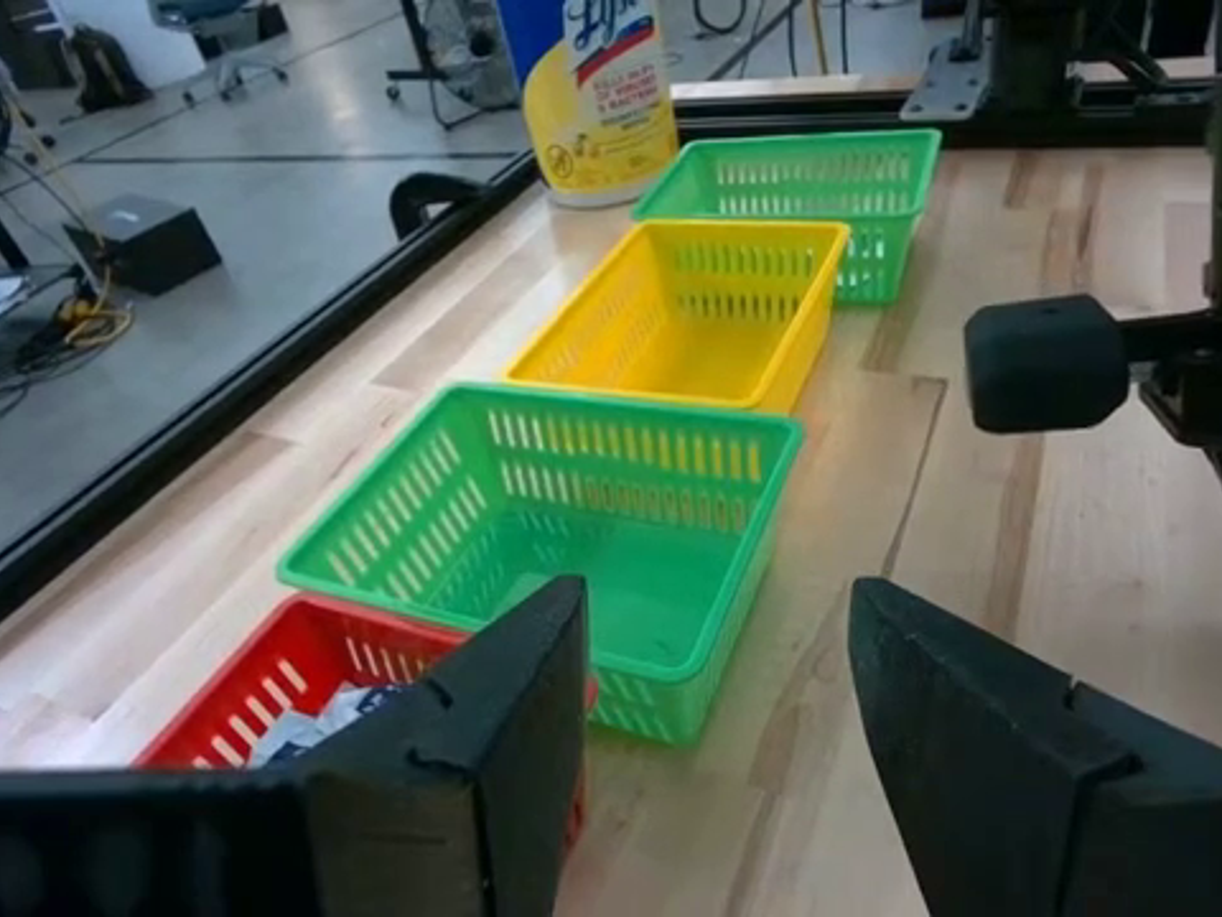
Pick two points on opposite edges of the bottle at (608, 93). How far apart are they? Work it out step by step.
True size ≈ 10.2 cm
Edges: (523, 108), (666, 84)
Size in the image = √((666 - 523)² + (108 - 84)²) = 145 px
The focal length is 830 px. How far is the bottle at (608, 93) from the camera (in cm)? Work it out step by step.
Depth = focal length · true size / size in the image = 830 · 10.2 / 145 = 58.4 cm
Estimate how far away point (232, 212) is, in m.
3.400
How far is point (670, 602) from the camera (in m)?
0.305
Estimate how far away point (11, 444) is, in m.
2.255
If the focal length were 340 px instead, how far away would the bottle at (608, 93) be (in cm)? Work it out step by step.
Depth = focal length · true size / size in the image = 340 · 10.2 / 145 = 23.9 cm
